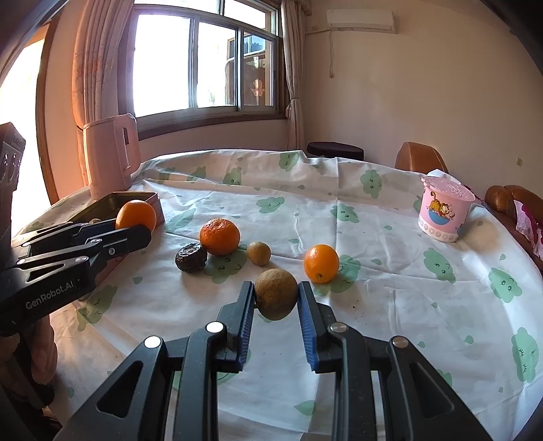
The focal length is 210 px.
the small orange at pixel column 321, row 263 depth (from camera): 7.5 inches.
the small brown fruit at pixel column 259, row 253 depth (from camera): 8.5 inches.
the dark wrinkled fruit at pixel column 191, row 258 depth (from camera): 7.9 inches.
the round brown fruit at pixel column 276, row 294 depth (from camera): 4.1 inches.
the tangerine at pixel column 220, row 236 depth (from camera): 8.7 inches.
